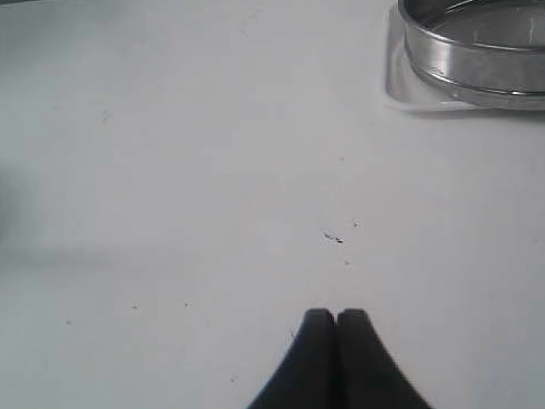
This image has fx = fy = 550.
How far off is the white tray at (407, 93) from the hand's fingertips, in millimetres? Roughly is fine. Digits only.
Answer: 339
